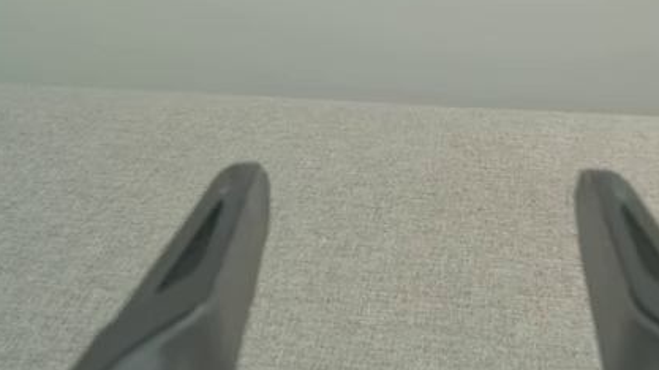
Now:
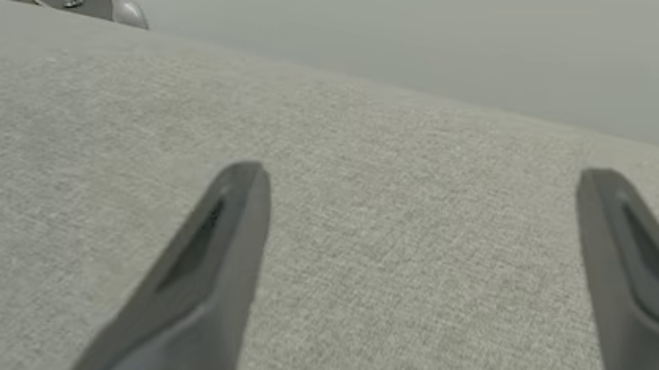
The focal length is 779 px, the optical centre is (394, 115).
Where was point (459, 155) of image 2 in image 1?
[183, 127]
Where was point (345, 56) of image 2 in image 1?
[90, 72]
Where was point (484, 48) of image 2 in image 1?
[205, 48]
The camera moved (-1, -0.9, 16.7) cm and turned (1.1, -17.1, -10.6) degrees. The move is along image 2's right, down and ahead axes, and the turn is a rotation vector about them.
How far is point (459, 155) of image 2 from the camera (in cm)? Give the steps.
Same point in image 1: (183, 127)
Lens distortion: small
Corrected for the turn = (183, 127) rotated by (-1.1, 17.1, 10.6) degrees = (419, 125)
Disparity in x = 419 - 459 = -40 px
Pixels from centre = 419 - 394 = 25 px
Depth = (focal length × move right - pixels from centre × move ahead) / disparity = (779 × (-1) - 25 × 16.7) / (-40) = (-779 - 417.5) / (-40) = -1196.5 / (-40) = 29.9 cm
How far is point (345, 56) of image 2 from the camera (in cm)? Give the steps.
Same point in image 1: (90, 72)
Lens distortion: small
Corrected for the turn = (90, 72) rotated by (-1.1, 17.1, 10.6) degrees = (346, 58)
Disparity in y = 58 - 56 = 2 px, too small to triangulate
Estimated depth ≈ 66.3 cm
